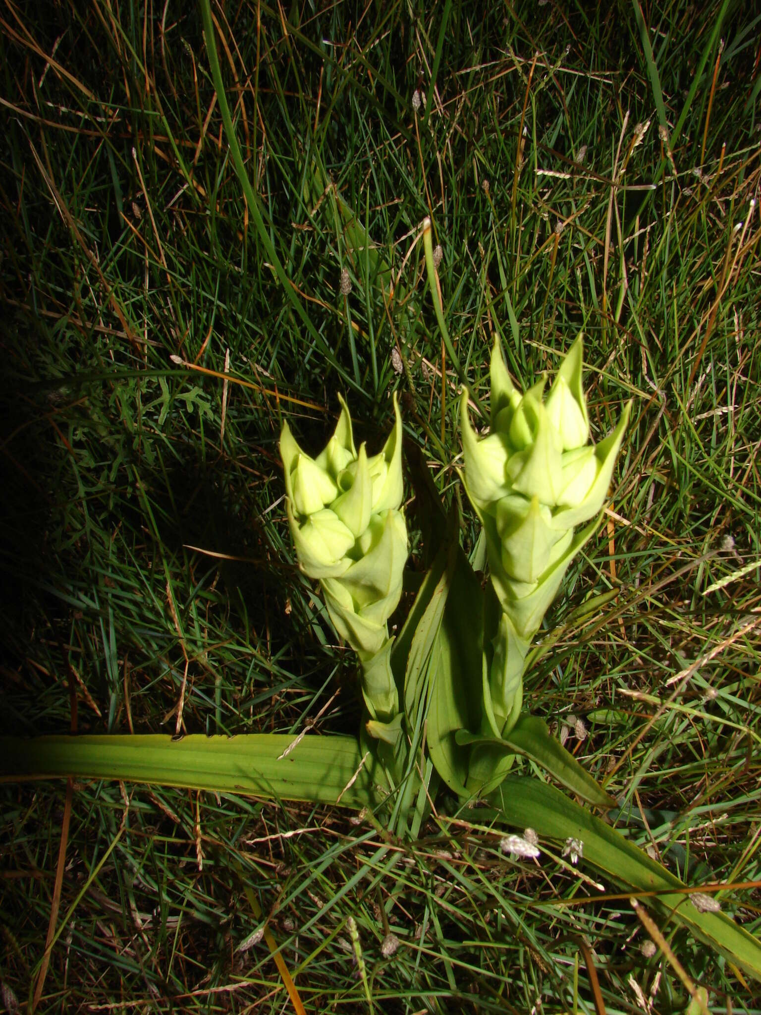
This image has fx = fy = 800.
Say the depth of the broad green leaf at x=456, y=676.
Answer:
37cm
